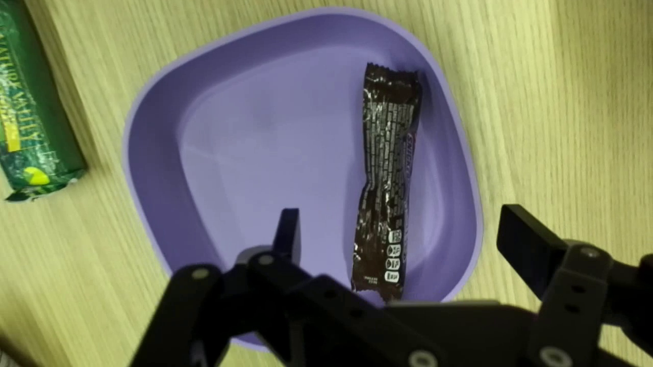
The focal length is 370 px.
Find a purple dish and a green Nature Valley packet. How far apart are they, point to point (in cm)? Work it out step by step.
Purple dish: pixel (270, 148), depth ≈ 22.7 cm
Green Nature Valley packet: pixel (35, 107), depth ≈ 21.3 cm
Offset in the image plane ≈ 13.3 cm
Depth offset = 22.7 - 21.3 = 1.4 cm
Distance = √(offset in the image plane² + depth offset²) = √(13.3² + 1.4²) = 13.4 cm
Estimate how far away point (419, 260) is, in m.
0.238
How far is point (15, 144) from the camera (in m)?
0.216
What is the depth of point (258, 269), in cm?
10.7
